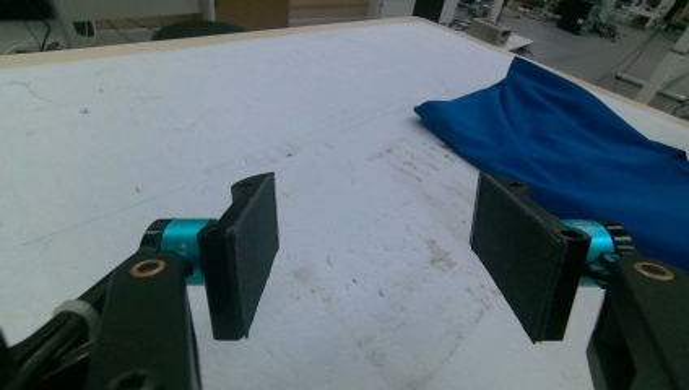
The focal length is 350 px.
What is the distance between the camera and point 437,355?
15.2cm

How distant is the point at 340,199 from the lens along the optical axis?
0.22 meters

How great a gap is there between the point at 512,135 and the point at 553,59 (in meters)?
3.62

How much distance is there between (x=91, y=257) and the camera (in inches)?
6.39

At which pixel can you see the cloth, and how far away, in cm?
(569,138), 31.6 cm

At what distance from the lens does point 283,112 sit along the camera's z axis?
0.29m

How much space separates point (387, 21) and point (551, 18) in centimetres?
470.2

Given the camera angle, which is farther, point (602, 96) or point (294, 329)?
point (602, 96)

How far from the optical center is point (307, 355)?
5.64 inches

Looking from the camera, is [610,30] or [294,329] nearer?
[294,329]

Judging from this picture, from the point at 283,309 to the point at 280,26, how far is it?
261.3 cm

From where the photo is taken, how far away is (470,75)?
43.0 centimetres

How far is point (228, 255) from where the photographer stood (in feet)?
0.24

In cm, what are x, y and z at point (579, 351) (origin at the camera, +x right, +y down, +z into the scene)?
(10.9, 7.3, 16.3)

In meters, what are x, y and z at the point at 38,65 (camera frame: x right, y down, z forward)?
(-0.253, -0.107, 0.289)

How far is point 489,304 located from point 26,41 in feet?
7.36

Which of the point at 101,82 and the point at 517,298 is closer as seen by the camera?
the point at 517,298

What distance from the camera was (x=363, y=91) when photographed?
0.34 metres
